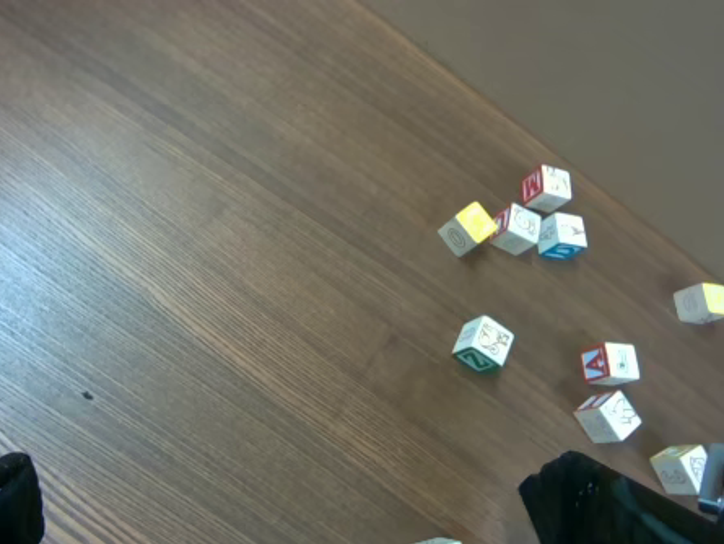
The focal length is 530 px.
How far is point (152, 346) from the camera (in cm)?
36.3
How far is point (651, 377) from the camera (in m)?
0.476
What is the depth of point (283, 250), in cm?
41.7
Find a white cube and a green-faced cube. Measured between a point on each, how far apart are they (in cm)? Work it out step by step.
White cube: pixel (679, 463), depth ≈ 42.0 cm
Green-faced cube: pixel (487, 339), depth ≈ 40.5 cm
Offset across the image ≈ 19.1 cm
Depth offset = 42.0 - 40.5 = 1.5 cm
Distance = √(offset across the image² + depth offset²) = √(19.1² + 1.5²) = 19.2 cm
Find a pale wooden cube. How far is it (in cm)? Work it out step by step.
Location: (607, 416)
Opposite edges: (586, 432), (629, 403)
Size in pixels = √((629 - 586)² + (432 - 403)²) = 52 px
Real size ≈ 4.0 cm
Distance from the camera = focal length × real size / size in pixels = 530 × 4.0 / 52 = 40.8 cm
